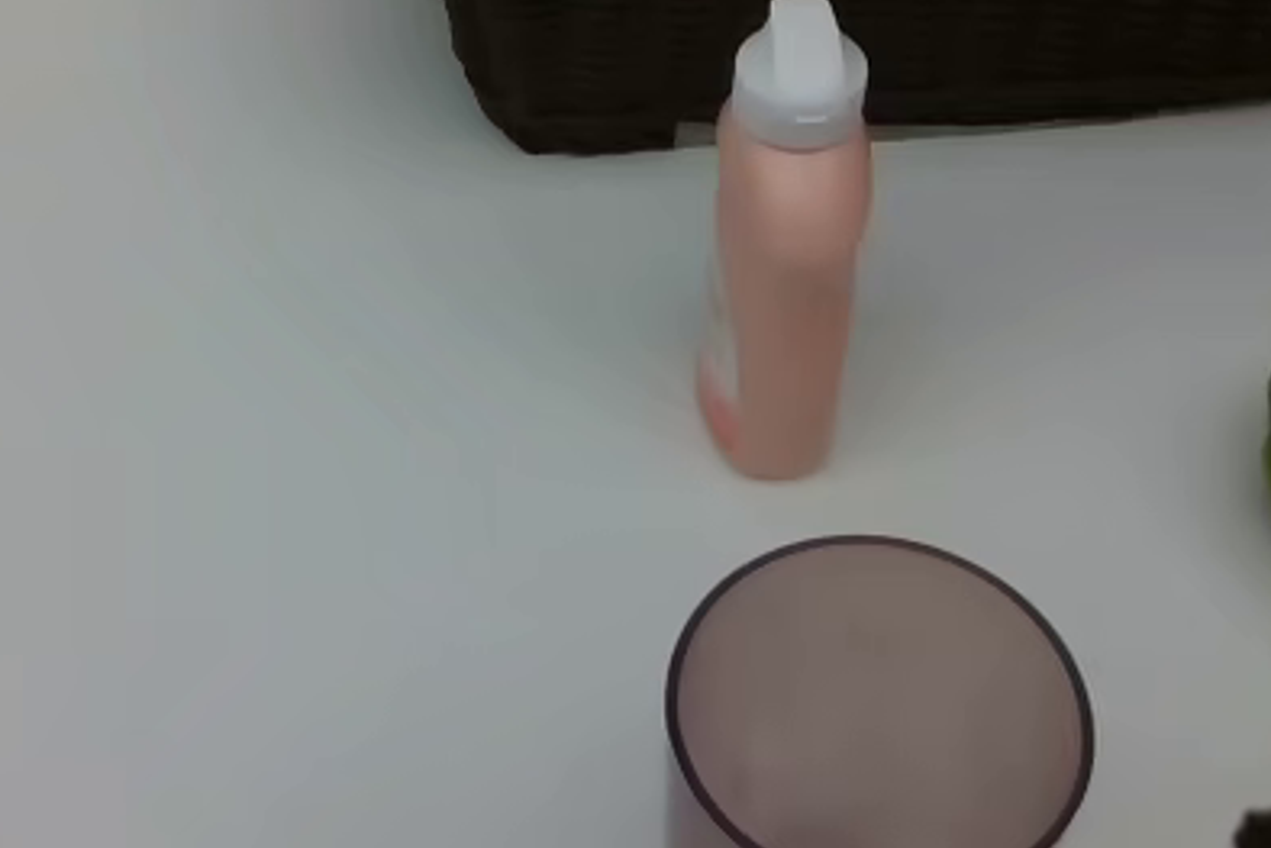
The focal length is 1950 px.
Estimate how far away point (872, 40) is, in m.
0.513
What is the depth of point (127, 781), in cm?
41.7
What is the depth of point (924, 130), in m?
0.551
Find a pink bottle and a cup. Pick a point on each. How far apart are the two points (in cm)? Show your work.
Pink bottle: at (795, 269), depth ~ 41.9 cm
Cup: at (879, 820), depth ~ 38.9 cm
Difference in the image plane ~ 11.2 cm
Depth difference = 41.9 - 38.9 = 3.0 cm
Straight-line distance = sqrt(difference in the image plane**2 + depth difference**2) = sqrt(11.2**2 + 3.0**2) = 11.6 cm
